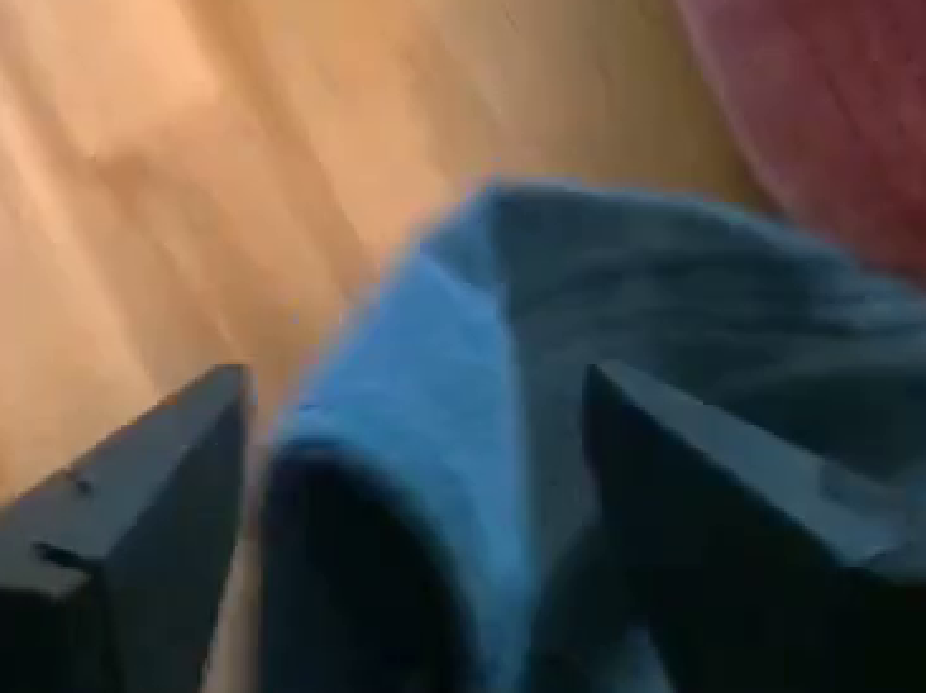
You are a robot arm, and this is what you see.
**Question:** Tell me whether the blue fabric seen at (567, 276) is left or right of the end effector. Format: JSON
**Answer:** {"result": "right"}

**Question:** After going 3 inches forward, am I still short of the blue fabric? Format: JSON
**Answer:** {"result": false}

